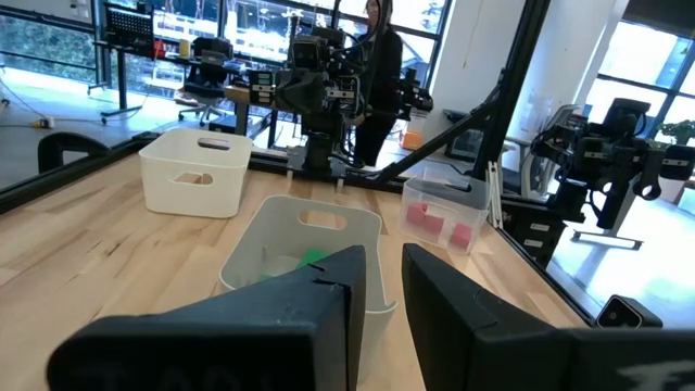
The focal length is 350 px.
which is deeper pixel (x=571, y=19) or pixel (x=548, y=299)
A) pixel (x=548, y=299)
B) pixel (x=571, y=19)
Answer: B)
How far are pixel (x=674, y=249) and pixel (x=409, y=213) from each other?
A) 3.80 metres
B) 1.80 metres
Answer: A)
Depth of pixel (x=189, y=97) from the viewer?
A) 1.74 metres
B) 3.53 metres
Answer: B)
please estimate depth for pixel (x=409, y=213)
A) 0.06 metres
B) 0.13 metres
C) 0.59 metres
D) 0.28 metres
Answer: C)
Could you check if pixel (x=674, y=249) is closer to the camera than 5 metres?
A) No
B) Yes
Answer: B)
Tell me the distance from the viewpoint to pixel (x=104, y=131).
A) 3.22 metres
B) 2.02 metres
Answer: A)
